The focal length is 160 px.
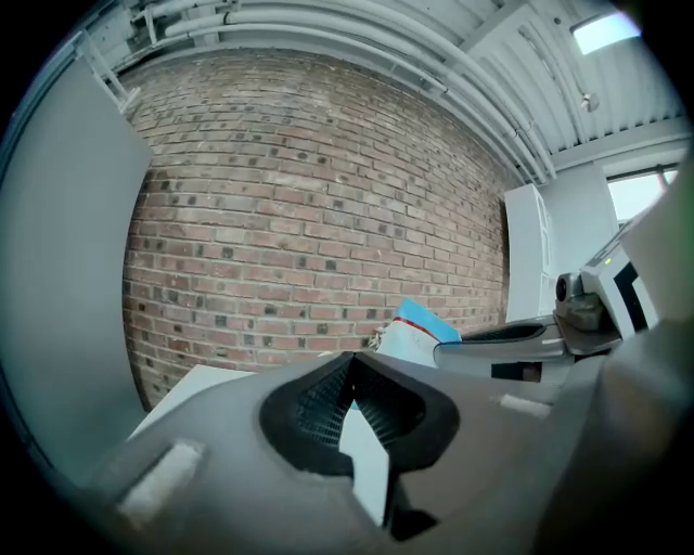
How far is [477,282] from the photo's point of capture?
0.848 meters

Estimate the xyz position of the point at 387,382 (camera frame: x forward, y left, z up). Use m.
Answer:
(0.069, -0.018, -0.052)

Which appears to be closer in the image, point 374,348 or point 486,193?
point 374,348

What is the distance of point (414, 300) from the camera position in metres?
0.685

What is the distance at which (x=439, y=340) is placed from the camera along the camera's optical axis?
0.135 meters

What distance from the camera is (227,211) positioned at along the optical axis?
1.484 feet

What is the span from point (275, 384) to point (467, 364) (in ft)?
0.417

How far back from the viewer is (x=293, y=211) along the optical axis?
52.3 centimetres

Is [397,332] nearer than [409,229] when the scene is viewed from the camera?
Yes

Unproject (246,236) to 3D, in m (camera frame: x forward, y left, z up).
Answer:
(0.477, 0.334, 0.123)

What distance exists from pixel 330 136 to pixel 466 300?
107.2 centimetres

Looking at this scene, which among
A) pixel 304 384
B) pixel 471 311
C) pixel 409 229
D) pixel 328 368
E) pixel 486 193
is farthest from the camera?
pixel 486 193

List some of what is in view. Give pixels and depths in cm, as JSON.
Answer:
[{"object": "packet", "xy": [421, 330], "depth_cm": 14.9}]

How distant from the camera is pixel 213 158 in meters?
0.420

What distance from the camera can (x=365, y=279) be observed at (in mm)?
611

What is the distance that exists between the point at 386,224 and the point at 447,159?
67.4cm

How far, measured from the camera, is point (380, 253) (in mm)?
628

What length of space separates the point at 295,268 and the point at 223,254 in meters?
0.243
